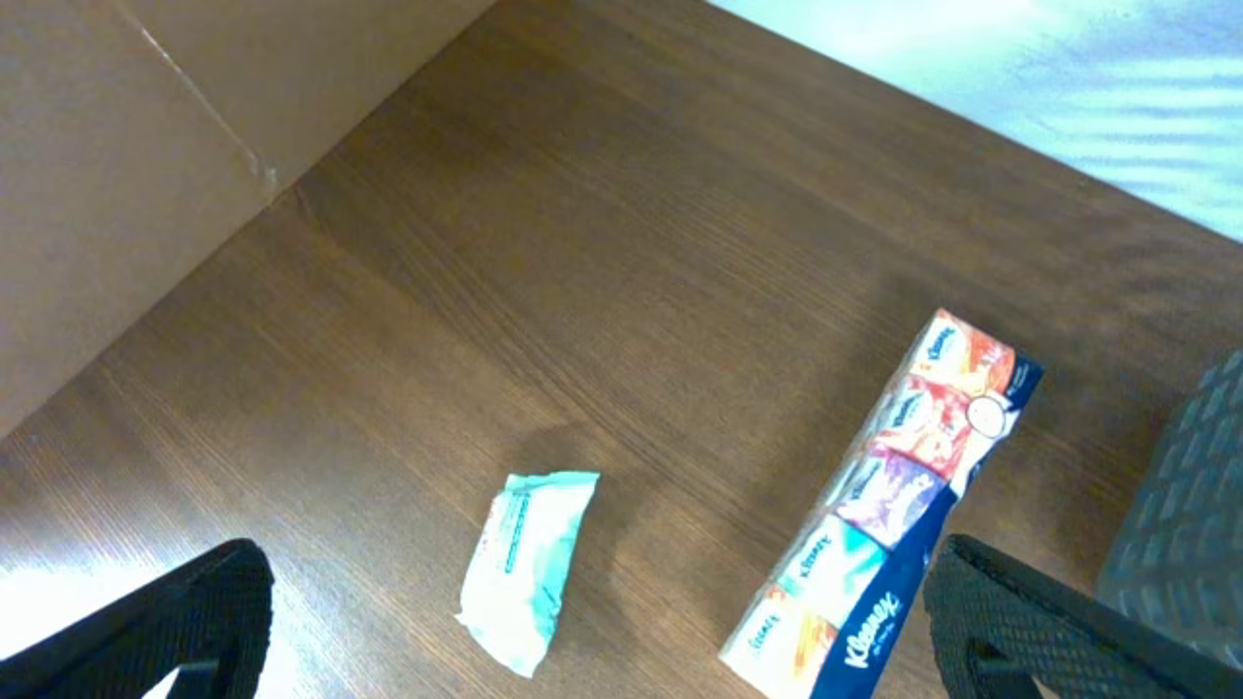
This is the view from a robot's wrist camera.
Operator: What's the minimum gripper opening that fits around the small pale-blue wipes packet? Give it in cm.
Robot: About 6 cm.
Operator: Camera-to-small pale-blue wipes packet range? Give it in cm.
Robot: About 39 cm.
